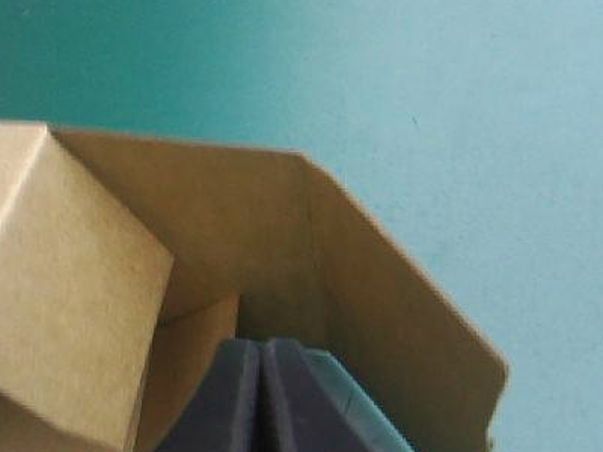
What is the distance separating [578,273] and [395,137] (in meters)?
0.14

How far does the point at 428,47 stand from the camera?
0.52 meters

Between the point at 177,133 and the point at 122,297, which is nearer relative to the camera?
the point at 122,297

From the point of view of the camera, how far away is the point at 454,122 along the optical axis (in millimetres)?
493

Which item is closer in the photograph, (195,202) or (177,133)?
(195,202)

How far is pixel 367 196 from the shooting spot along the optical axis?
471mm

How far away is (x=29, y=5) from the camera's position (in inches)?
22.59

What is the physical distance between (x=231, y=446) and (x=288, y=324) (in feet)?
1.07

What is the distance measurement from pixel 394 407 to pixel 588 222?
166 mm

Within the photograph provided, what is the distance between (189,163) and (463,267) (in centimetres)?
20.8

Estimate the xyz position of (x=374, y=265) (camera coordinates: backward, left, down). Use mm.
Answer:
(-316, -31, 17)

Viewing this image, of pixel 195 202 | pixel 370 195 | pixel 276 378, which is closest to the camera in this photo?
pixel 276 378

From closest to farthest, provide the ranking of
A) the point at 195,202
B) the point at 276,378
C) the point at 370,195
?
the point at 276,378, the point at 195,202, the point at 370,195

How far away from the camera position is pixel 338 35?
1.756 feet

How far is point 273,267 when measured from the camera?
363mm

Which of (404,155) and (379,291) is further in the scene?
(404,155)

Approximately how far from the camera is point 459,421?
344 millimetres

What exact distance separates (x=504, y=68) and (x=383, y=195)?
5.02 inches

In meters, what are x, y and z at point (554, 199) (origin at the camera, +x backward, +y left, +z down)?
(-0.461, -0.151, -0.016)

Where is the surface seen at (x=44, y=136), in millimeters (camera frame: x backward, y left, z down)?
(-269, 95, -33)

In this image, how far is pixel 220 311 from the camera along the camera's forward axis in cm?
39.4

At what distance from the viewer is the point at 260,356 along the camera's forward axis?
11.2cm

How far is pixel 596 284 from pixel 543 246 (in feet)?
0.11
